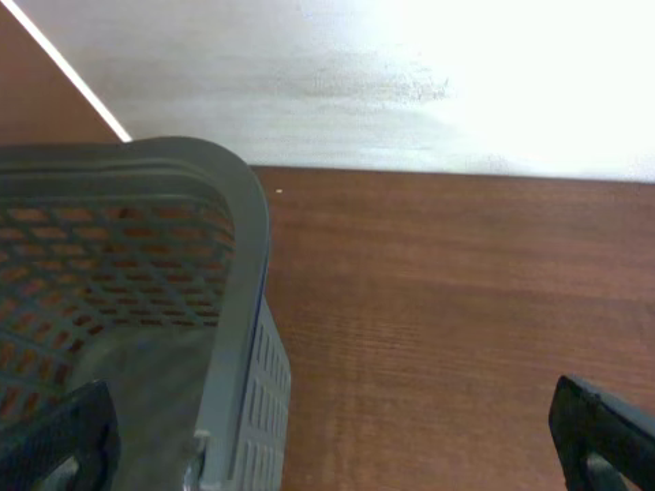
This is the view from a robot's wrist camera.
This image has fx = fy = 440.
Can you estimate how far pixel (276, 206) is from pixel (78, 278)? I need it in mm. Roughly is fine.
About 256 mm, straight-line.
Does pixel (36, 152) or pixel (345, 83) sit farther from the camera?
Probably pixel (345, 83).
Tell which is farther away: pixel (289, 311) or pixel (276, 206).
Pixel (276, 206) is farther.
